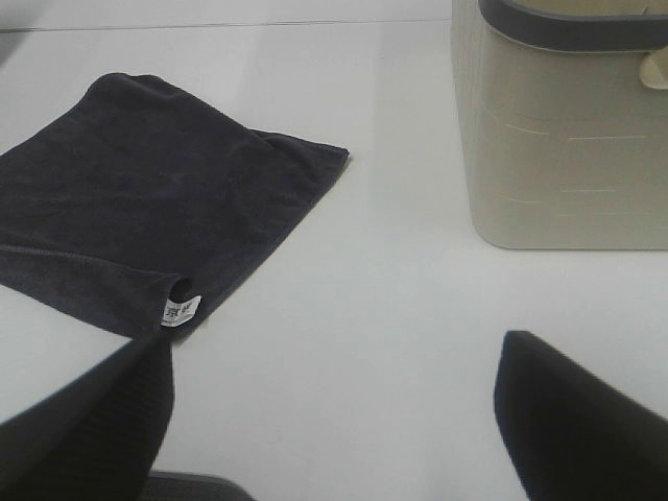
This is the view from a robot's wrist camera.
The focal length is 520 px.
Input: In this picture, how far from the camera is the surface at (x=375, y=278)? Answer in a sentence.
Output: Relative to the camera, the surface at (x=375, y=278) sits at a depth of 44.7 cm.
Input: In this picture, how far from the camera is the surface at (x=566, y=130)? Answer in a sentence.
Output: Relative to the camera, the surface at (x=566, y=130) sits at a depth of 33.1 cm.
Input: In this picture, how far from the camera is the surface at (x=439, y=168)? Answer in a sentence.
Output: Relative to the camera, the surface at (x=439, y=168) sits at a depth of 52.8 cm.
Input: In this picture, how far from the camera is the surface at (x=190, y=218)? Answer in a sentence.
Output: Relative to the camera, the surface at (x=190, y=218) sits at a depth of 50.3 cm.
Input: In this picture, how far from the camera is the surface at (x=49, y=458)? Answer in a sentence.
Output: Relative to the camera, the surface at (x=49, y=458) sits at a depth of 7.1 cm.
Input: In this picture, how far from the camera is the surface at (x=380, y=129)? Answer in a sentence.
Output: Relative to the camera, the surface at (x=380, y=129) sits at a depth of 57.2 cm.
